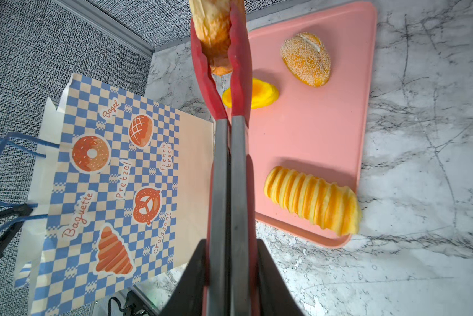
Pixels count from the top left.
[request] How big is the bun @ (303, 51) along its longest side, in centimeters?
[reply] 9.4 centimeters.
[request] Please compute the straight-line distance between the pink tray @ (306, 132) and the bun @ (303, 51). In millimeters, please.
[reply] 128 millimeters.
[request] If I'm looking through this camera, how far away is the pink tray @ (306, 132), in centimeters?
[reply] 33.4 centimeters.
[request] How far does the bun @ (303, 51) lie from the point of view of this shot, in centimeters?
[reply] 31.0 centimeters.
